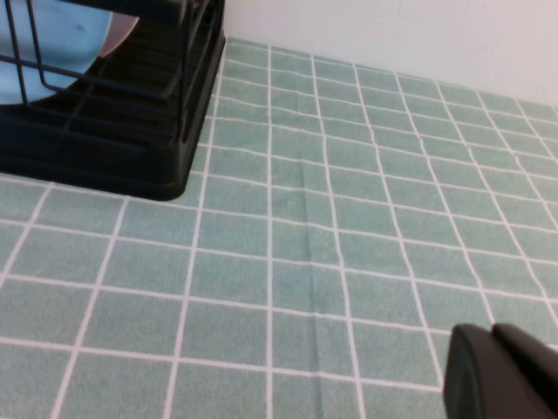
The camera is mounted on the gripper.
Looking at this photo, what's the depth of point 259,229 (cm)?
36.3 cm
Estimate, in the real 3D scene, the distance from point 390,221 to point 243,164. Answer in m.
0.123 m
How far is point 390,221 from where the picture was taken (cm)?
40.4 cm
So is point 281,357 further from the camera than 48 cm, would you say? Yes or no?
no
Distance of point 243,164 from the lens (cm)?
41.8 cm
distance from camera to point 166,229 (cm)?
34.3 cm
